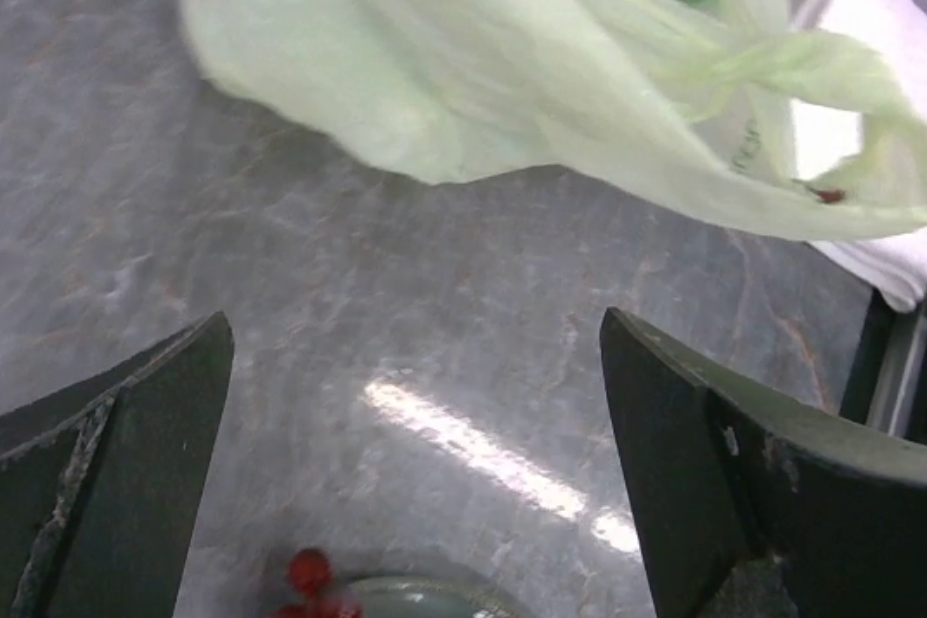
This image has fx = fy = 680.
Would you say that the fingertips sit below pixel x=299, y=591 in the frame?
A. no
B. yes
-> A
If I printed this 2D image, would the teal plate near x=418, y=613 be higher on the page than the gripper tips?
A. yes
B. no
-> B
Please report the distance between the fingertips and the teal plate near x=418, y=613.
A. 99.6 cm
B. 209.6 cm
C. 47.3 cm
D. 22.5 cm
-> D
